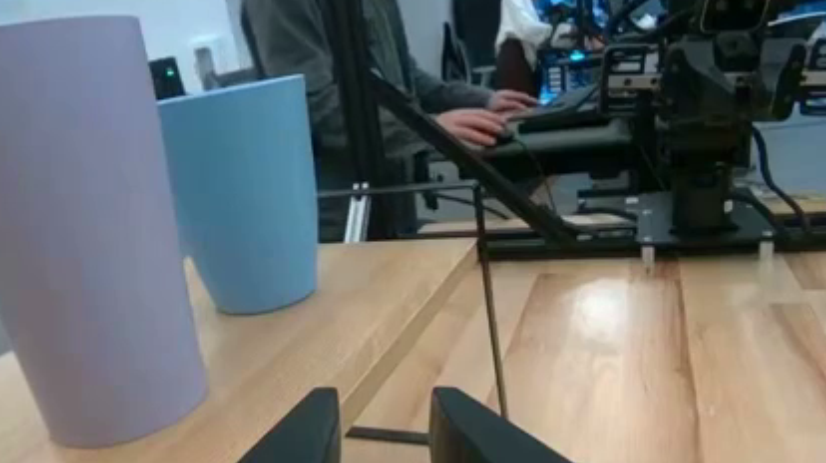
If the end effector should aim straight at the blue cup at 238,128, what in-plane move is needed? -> left by 5.0 cm / up by 2.9 cm
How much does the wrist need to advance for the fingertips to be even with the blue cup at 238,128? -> 17.9 cm
